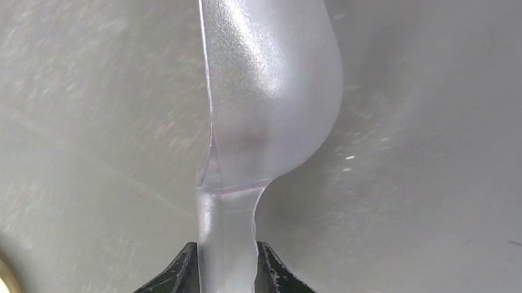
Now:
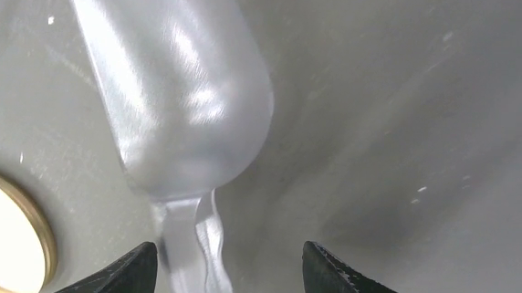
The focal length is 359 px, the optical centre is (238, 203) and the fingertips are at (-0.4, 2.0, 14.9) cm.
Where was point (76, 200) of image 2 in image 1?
[31, 235]
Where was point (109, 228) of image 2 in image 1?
[71, 255]
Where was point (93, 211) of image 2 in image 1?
[51, 241]
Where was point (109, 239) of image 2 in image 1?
[74, 265]
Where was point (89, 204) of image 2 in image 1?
[46, 236]
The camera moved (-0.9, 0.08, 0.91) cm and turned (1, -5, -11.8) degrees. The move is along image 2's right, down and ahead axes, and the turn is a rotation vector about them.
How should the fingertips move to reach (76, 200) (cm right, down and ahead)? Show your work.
In image 1: (31, 235)
Lens distortion: small
Without the rotation = (31, 235) rotated by (-1, 5, 11.8) degrees = (68, 202)
Parallax in x = 68 - 76 = -8 px, too small to triangulate
Depth: about 18.6 cm
Right of the camera = (x - centre x) * depth / focal length = (76 - 238) * 18.6 / 359 = -8.4 cm
Down from the camera = (y - centre y) * depth / focal length = (200 - 203) * 18.6 / 359 = -0.2 cm
From the fingertips = (right, down, depth) - fingertips = (-8.4, -0.2, 18.6) - (-0.4, 2.0, 14.9) = (-8.0, -2.2, 3.7) cm
If I closed now, would that point be between the fingertips? no
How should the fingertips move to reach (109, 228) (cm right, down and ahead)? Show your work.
In image 1: (71, 255)
Lens distortion: small
Without the rotation = (71, 255) rotated by (-1, 5, 11.8) degrees = (100, 228)
Parallax in x = 100 - 109 = -9 px, too small to triangulate
Depth: about 18.6 cm
Right of the camera = (x - centre x) * depth / focal length = (109 - 238) * 18.6 / 359 = -6.7 cm
Down from the camera = (y - centre y) * depth / focal length = (228 - 203) * 18.6 / 359 = 1.3 cm
From the fingertips = (right, down, depth) - fingertips = (-6.7, 1.3, 18.6) - (-0.4, 2.0, 14.9) = (-6.3, -0.7, 3.7) cm
If I closed now, would that point be between the fingertips? no
